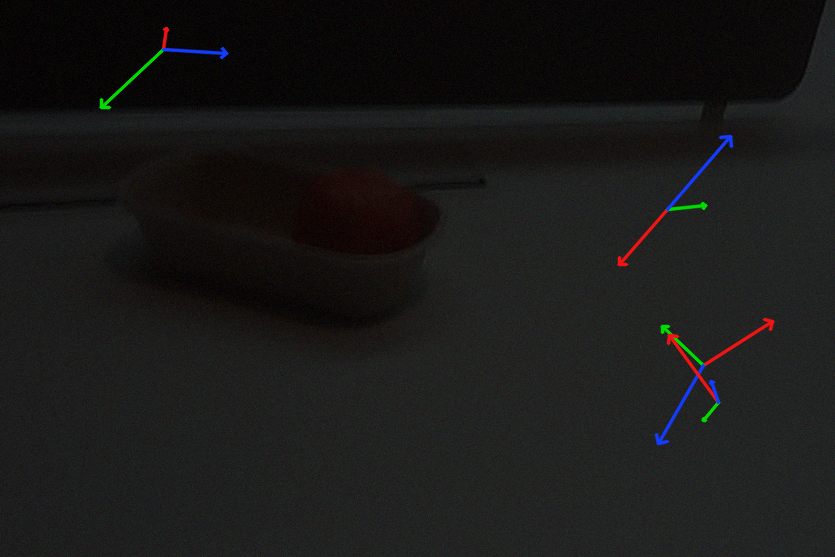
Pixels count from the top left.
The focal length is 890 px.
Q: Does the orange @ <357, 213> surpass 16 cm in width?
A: No
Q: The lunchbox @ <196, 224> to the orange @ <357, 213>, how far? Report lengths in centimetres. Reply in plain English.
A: approx 8.8 cm
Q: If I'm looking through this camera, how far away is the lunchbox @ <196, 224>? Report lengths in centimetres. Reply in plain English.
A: I'd say 49.1 cm.
